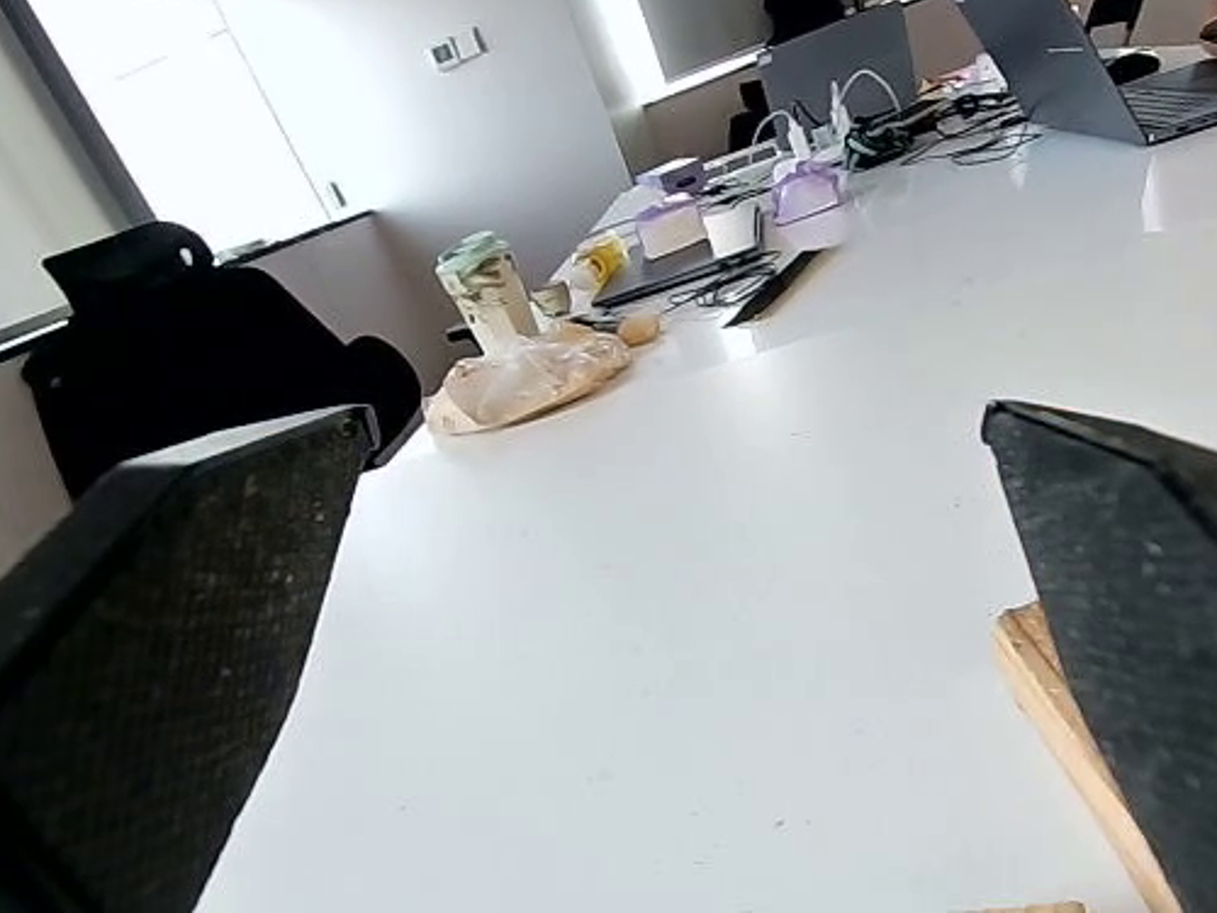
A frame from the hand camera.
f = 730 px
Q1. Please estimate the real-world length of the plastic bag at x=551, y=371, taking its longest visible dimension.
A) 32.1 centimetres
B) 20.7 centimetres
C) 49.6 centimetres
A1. B)

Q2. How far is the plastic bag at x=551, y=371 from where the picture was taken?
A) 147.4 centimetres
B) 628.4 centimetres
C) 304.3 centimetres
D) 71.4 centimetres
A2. D)

